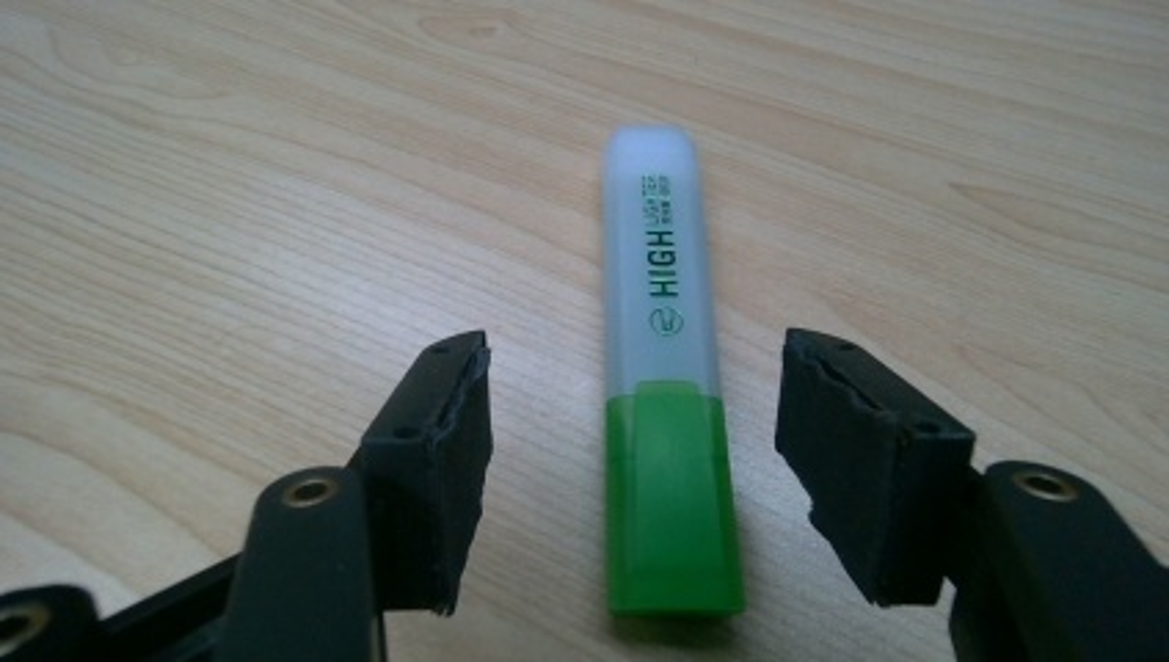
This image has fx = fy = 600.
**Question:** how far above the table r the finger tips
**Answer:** The drop is 2.5 centimetres.

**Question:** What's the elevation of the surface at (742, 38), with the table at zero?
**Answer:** Its height is 0.0 centimetres.

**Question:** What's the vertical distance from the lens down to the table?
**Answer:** The camera is at 12.5 centimetres.

